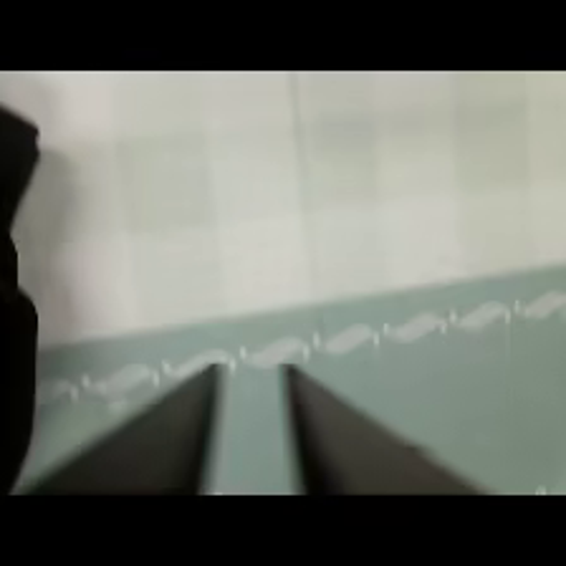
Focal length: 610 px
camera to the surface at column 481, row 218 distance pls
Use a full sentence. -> The distance from the camera to the surface at column 481, row 218 is 30 centimeters.
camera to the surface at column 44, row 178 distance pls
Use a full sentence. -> The distance from the camera to the surface at column 44, row 178 is 26 centimeters.
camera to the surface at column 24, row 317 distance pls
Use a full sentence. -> The distance from the camera to the surface at column 24, row 317 is 26 centimeters.
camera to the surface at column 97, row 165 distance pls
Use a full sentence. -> The distance from the camera to the surface at column 97, row 165 is 26 centimeters.
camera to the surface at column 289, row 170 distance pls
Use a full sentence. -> The distance from the camera to the surface at column 289, row 170 is 28 centimeters.
